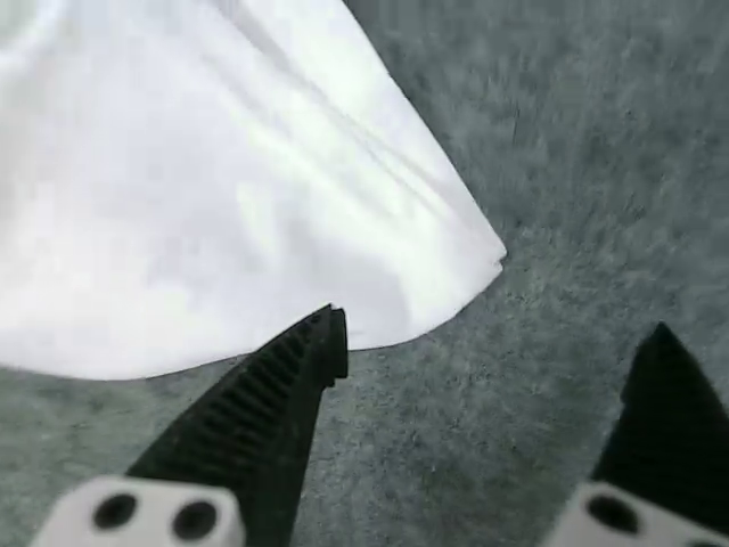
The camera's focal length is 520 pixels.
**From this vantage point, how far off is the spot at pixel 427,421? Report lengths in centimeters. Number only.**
21.6

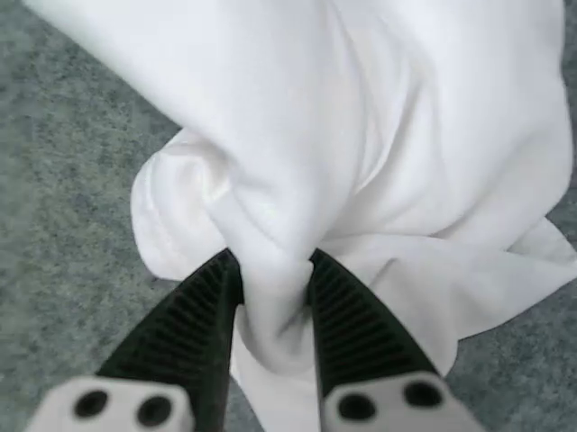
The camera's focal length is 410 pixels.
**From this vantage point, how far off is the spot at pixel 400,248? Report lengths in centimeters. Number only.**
14.4

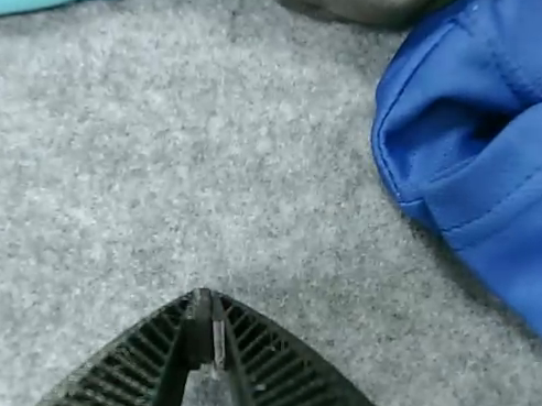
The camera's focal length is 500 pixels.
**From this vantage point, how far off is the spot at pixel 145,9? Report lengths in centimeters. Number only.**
14.1

